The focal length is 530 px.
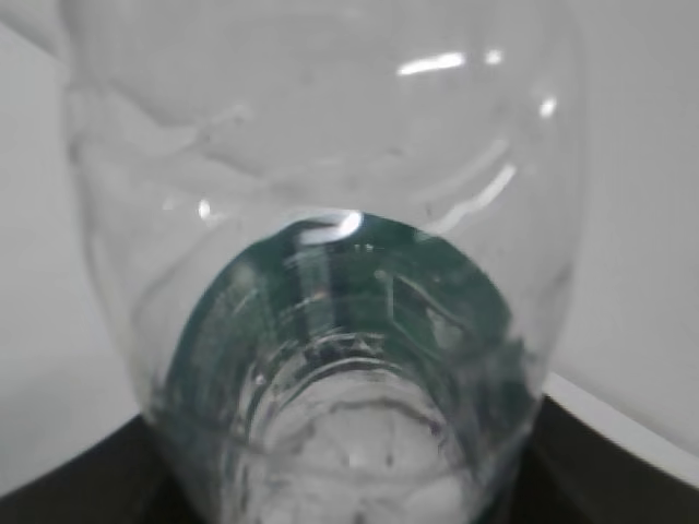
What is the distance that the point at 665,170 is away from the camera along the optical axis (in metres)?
0.453

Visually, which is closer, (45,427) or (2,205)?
(45,427)

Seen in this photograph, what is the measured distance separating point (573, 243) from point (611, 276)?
0.154 ft

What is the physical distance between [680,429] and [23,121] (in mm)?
726

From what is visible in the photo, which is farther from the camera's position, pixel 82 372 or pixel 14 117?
pixel 14 117

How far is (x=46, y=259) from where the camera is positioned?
0.420m

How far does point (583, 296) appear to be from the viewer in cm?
52.6

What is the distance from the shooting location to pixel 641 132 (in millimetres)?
450

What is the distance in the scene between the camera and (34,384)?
1.097 ft

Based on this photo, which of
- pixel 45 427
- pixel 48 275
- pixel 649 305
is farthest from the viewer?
pixel 649 305

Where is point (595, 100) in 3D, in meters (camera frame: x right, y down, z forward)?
(0.206, -0.119, 0.456)

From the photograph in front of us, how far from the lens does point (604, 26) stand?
43.3cm

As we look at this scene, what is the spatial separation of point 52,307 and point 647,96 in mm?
484

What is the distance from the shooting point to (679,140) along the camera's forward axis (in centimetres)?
43.9

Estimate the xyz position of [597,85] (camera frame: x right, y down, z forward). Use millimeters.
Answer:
(205, -130, 451)

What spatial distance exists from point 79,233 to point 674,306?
52.8 cm

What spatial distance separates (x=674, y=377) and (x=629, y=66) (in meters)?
0.295

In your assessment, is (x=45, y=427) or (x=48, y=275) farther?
(x=48, y=275)

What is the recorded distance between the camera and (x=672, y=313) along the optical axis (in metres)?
0.495

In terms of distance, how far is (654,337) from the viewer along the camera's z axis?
20.08 inches

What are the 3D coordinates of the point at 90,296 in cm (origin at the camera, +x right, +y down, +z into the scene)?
(-19.8, 4.1, 40.8)

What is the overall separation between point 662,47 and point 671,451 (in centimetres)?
37.0

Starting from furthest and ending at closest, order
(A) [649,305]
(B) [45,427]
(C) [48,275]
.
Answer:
(A) [649,305] > (C) [48,275] > (B) [45,427]
